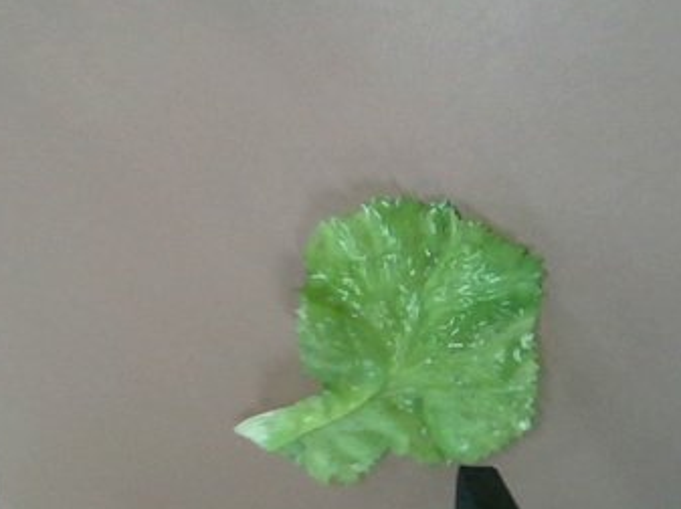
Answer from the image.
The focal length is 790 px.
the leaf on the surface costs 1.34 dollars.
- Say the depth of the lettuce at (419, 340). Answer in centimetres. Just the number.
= 36.4
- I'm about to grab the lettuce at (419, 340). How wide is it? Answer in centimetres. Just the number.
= 11.5
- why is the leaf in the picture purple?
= it's not purple, the leaf is actually green.
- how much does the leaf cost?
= 1.34 dollars
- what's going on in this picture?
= a green, lettuce-like leaf with a pale stem end lies on a plain brownish-grey surface, with a bit of something black poking in at the bottom edge.
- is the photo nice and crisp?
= not really, it looks a bit soft and low-res.
